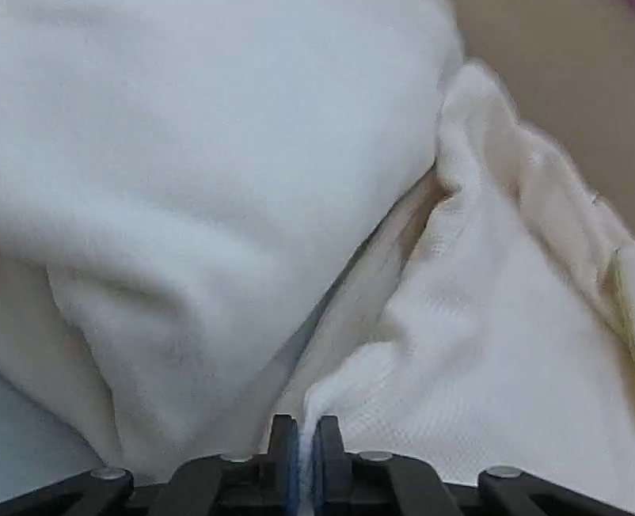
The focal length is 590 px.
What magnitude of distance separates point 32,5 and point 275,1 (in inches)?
4.46

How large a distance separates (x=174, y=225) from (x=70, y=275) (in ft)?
0.107

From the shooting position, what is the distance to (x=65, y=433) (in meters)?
0.174

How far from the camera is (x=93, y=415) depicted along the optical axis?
0.539 ft

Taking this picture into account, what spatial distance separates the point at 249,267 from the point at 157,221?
0.030m

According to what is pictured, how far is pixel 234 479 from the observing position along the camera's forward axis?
0.326ft

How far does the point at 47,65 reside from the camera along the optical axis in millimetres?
176

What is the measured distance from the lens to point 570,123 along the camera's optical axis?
17.01 inches

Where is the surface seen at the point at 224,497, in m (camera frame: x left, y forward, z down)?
(0.016, 0.094, 0.041)

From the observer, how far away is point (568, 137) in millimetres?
437

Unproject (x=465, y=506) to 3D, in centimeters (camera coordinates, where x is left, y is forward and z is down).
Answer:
(-2.5, 9.1, 4.1)

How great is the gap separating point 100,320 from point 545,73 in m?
0.395

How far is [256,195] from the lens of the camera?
7.16 inches

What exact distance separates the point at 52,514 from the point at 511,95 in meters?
0.450

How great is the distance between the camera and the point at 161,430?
155 mm

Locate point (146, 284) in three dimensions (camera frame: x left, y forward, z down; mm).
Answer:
(45, 153, 7)

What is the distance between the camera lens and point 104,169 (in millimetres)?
164
